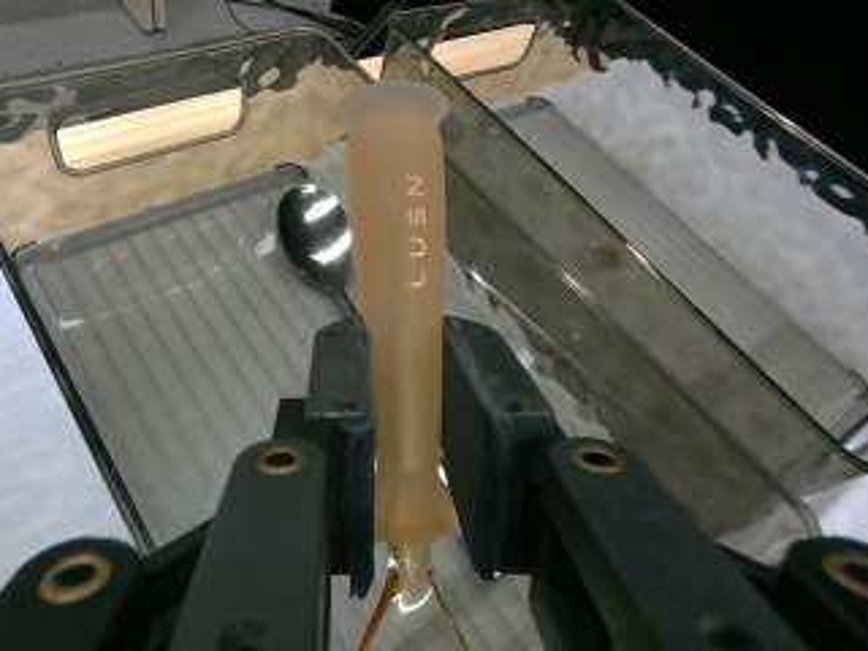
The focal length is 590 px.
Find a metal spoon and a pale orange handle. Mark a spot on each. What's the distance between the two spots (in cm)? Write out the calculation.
Metal spoon: at (310, 237), depth: about 26.2 cm
Pale orange handle: at (394, 272), depth: about 8.6 cm
Gap across the image: about 4.1 cm
Depth gap = 26.2 - 8.6 = 17.6 cm
Distance = sqrt(gap across the image^2 + depth gap^2) = sqrt(4.1^2 + 17.6^2) = 18.1 cm
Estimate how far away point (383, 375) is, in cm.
8.8
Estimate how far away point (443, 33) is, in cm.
30.0
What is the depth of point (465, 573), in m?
0.208
